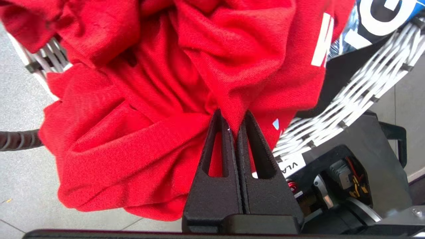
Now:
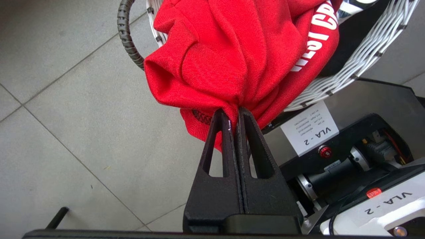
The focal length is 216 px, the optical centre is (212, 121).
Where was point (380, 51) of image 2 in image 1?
[376, 95]
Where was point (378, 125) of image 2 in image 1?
[343, 154]
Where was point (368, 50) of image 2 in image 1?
[360, 88]
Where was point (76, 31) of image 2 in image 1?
out of view
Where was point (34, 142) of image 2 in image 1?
out of view
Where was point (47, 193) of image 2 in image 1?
out of view
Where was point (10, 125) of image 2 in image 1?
out of view
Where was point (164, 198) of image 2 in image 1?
[97, 225]
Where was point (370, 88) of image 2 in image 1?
hidden
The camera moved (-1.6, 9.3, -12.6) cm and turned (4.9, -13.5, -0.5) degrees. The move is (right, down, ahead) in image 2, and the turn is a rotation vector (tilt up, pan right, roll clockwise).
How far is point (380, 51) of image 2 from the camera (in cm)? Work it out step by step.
Same point in image 1: (376, 95)
Lens distortion: small
With the camera's turn undone = (376, 95) rotated by (-4.9, 13.5, 0.5) degrees = (474, 111)
Shift in x = 474 − 380 = 94 px
Pixels from centre = 474 − 212 = 262 px
Depth = (focal length × move right − pixels from centre × move ahead) ÷ shift = (216 × (-1.6) − 262 × (-12.6)) ÷ 94 = (-345.6 − (-3301.2)) ÷ 94 = 2955.6 ÷ 94 = 31.4 cm
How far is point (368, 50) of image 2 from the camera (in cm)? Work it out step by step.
Same point in image 1: (360, 88)
Lens distortion: small
With the camera's turn undone = (360, 88) rotated by (-4.9, 13.5, 0.5) degrees = (449, 103)
Shift in x = 449 − 368 = 81 px
Pixels from centre = 449 − 212 = 237 px
Depth = (focal length × move right − pixels from centre × move ahead) ÷ shift = (216 × (-1.6) − 237 × (-12.6)) ÷ 81 = (-345.6 − (-2986.2)) ÷ 81 = 2640.6 ÷ 81 = 32.6 cm
